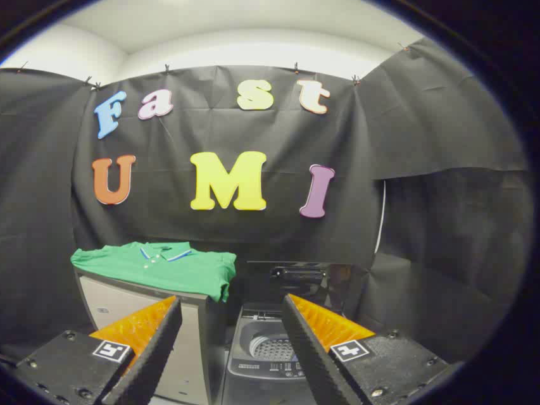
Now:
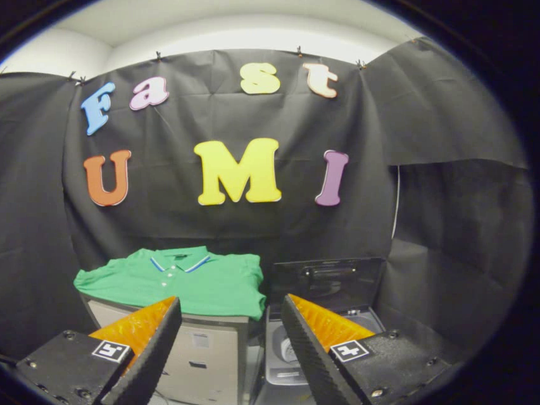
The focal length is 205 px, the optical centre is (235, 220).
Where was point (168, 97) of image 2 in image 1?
[171, 109]
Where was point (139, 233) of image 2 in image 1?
[136, 232]
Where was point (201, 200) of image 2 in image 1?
[193, 204]
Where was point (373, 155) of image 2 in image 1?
[359, 170]
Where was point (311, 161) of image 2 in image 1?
[297, 174]
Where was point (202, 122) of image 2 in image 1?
[200, 134]
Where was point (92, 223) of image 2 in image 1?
[94, 219]
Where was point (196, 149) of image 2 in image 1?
[192, 159]
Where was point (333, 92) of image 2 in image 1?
[323, 109]
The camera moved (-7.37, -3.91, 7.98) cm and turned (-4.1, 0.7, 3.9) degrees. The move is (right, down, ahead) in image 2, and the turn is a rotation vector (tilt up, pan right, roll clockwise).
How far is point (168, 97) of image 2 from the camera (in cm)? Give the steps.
Match in image 1: (171, 109)
Lens distortion: too large to triangulate
Estimated depth ≈ 84.3 cm
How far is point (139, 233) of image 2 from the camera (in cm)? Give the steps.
Match in image 1: (136, 232)
Lens distortion: too large to triangulate
Estimated depth ≈ 101.9 cm
